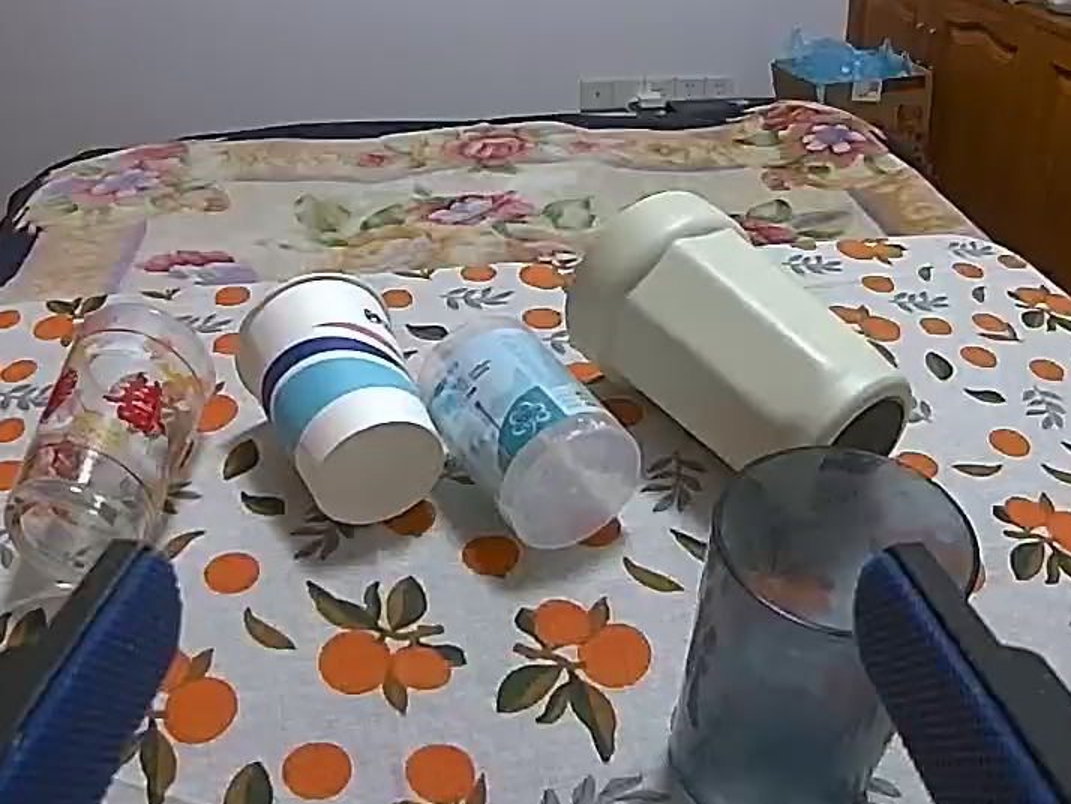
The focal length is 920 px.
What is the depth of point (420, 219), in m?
1.245
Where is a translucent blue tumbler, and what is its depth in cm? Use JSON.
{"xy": [807, 653], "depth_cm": 18.5}
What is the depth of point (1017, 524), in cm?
34.0
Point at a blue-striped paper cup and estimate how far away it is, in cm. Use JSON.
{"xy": [341, 413], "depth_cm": 32.4}
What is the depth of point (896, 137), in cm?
201.5
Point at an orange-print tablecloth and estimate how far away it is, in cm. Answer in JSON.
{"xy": [467, 803], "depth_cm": 24.0}
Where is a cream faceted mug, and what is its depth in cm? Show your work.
Position in the image: (738, 336)
Edges: (672, 418), (798, 277)
Apparent size = √((798 - 672)² + (418 - 277)²) = 189 px
Actual size ≈ 7.6 cm
Distance from the camera = focal length × actual size / apparent size = 920 × 7.6 / 189 = 37.0 cm
